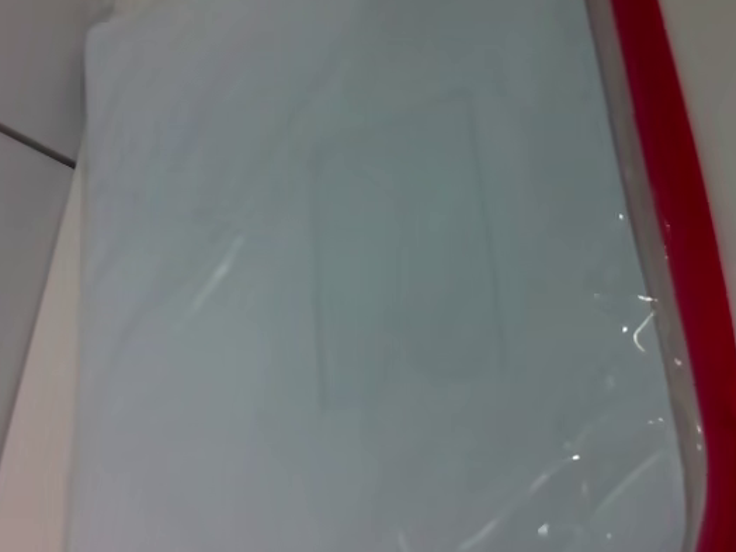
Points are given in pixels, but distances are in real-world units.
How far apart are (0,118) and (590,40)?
0.240 metres

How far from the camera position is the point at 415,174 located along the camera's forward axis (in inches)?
10.79

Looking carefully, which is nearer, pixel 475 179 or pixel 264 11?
pixel 475 179

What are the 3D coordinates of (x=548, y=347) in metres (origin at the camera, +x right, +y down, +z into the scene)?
(0.049, 0.020, 0.235)

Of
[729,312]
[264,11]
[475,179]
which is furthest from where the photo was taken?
[264,11]

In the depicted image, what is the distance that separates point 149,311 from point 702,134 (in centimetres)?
20.4

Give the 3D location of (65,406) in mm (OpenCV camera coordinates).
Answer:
(-123, 53, 347)

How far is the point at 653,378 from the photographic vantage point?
21.9 cm

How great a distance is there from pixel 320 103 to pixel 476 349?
4.47 inches

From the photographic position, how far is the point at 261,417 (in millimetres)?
281

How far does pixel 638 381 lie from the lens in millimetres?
220

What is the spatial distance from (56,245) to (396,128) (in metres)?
0.182

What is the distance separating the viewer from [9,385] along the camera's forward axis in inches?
14.21

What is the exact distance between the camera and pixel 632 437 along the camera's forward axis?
21.5cm

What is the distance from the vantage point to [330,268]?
0.283 metres

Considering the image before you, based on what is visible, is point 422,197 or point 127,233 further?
point 127,233

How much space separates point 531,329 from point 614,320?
0.022m

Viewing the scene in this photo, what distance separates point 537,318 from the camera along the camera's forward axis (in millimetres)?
239

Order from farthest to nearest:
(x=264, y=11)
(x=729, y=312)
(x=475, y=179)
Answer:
(x=264, y=11)
(x=475, y=179)
(x=729, y=312)

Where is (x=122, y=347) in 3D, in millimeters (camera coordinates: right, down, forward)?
(-95, 28, 331)

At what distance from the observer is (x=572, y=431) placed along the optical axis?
0.223 meters

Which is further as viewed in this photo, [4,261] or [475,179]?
[4,261]

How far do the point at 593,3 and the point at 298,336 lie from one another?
0.137 meters
